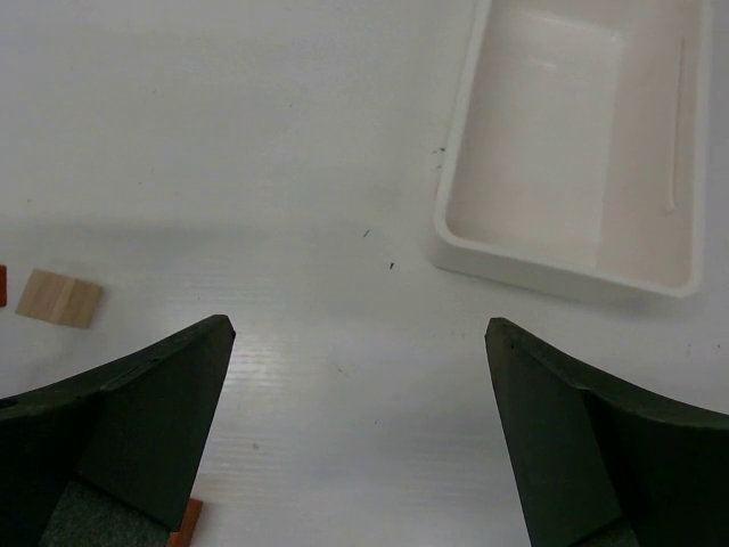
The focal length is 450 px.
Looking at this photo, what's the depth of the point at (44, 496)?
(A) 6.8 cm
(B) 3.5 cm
(A)

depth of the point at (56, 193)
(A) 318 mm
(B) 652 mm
(A)

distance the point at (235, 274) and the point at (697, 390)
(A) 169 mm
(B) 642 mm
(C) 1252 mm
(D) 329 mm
(D)

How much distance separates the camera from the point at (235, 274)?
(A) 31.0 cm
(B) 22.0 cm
(A)

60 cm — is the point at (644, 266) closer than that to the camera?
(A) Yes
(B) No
(A)

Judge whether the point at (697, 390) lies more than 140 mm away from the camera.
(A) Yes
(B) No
(A)

